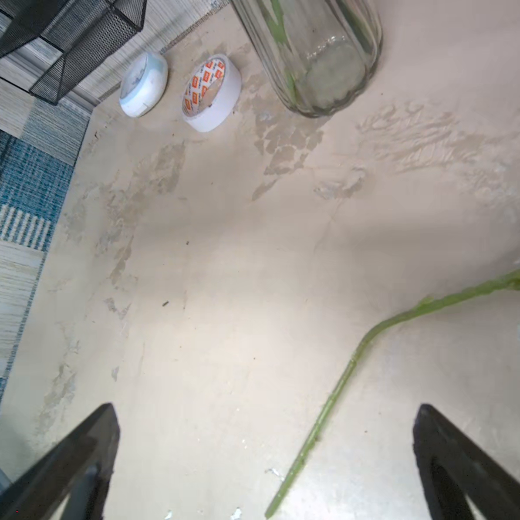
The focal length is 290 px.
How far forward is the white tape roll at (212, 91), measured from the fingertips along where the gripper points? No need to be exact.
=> 15 inches
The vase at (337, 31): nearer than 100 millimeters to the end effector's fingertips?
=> No
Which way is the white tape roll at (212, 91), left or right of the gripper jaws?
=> Left
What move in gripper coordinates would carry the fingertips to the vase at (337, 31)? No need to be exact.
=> 2 inches right; 5 inches up; 9 inches forward
